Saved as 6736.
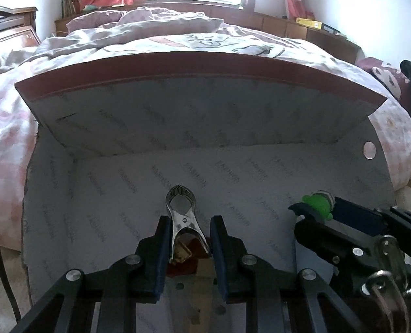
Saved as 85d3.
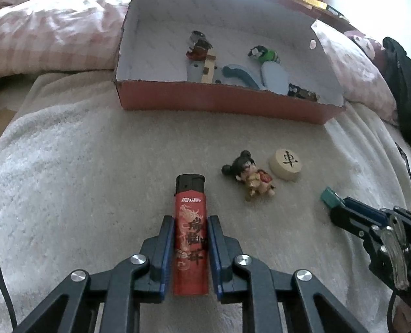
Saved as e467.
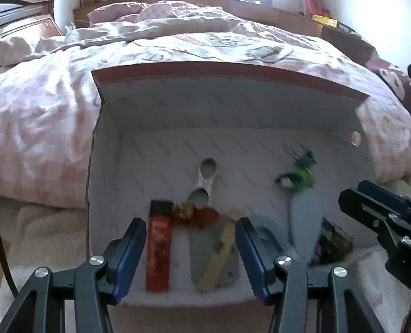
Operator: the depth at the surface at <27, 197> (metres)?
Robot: It's roughly 0.162 m from the lens.
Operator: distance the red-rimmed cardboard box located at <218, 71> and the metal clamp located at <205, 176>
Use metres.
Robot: Straight line: 0.096 m.
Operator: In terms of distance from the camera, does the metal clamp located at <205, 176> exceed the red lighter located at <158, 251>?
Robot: yes
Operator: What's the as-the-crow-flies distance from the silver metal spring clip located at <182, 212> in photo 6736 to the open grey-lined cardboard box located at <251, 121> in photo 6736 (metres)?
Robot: Around 0.082 m.
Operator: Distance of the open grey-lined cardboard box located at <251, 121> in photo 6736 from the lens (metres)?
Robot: Around 0.143 m.
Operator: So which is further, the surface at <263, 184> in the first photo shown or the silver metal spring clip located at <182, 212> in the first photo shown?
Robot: the surface at <263, 184> in the first photo shown
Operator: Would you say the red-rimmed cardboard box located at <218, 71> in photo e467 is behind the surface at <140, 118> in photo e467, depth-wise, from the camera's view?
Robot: no
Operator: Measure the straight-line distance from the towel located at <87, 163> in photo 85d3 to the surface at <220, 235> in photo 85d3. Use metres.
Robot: It comes to 0.120 m.
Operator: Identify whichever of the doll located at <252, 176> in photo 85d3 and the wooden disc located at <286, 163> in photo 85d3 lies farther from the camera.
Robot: I'd go with the wooden disc.
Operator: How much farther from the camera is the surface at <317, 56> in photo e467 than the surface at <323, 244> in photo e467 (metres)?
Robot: Something like 0.172 m.
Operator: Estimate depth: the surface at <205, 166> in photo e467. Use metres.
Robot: The camera is 0.189 m from the surface at <205, 166> in photo e467.
